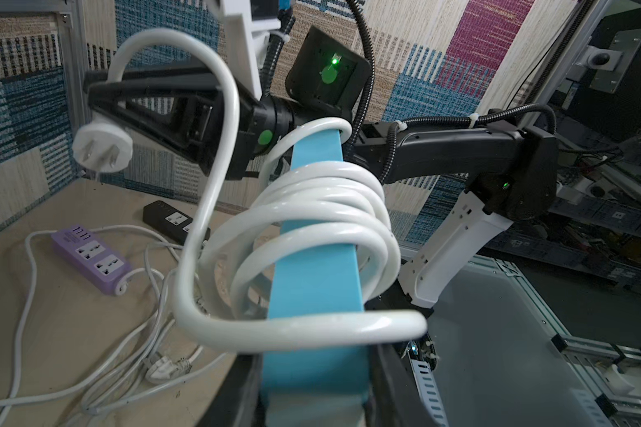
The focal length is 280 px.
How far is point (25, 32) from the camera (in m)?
0.504
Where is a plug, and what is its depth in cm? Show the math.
Pixel: (103, 147)
Edges: (90, 170), (116, 124)
Apparent size = √((116 - 90)² + (170 - 124)²) = 53 px
Actual size ≈ 3.8 cm
Distance = focal length · actual size / apparent size = 280 · 3.8 / 53 = 20.1 cm
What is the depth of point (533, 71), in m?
0.644
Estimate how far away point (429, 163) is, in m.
0.340
